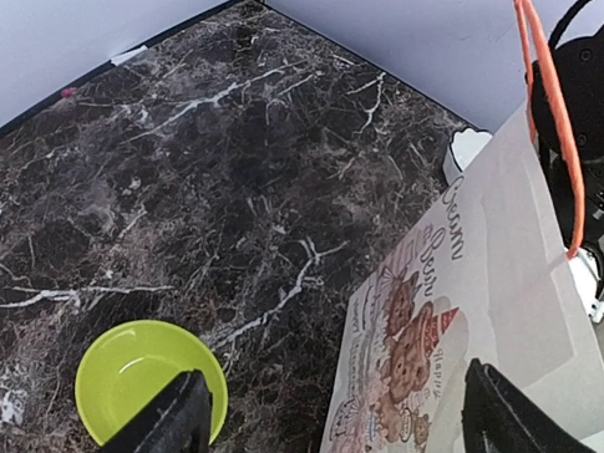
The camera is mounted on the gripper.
Taking the bag at (477, 281) as reference, the lime bowl at (140, 356) appears on the left side in the photo.
toward the lime bowl at (140, 356), the camera-relative depth direction for the bag at (477, 281): farther
the on-screen vertical direction for getting the bag at (477, 281) to the lime bowl at (140, 356) is down
